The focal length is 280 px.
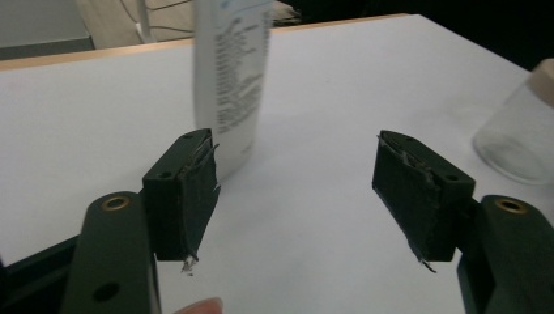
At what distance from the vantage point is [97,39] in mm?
1514

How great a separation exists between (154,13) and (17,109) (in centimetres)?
192.3

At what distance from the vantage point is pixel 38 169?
0.672 ft

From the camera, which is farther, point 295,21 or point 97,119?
point 295,21

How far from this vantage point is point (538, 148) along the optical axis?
9.75 inches

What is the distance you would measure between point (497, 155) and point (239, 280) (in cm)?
27.0

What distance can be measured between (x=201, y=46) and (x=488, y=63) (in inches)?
20.02

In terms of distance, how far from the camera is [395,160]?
0.093 meters

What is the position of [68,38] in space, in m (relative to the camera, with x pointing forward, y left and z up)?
(1.336, 0.990, 0.564)

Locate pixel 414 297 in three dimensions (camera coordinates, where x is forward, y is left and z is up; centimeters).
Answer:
(18.3, -9.0, -9.1)

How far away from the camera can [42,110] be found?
0.245 m

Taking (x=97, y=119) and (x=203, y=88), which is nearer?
(x=203, y=88)

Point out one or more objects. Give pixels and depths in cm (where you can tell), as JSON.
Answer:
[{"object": "carton", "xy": [231, 79], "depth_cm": 16.9}, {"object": "glass jar", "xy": [519, 127]}]

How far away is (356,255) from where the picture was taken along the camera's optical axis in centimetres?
19.7

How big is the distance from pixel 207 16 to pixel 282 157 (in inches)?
5.50

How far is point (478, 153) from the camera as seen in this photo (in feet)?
0.963

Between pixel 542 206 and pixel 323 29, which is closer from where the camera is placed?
pixel 542 206

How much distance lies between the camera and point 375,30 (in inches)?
18.89
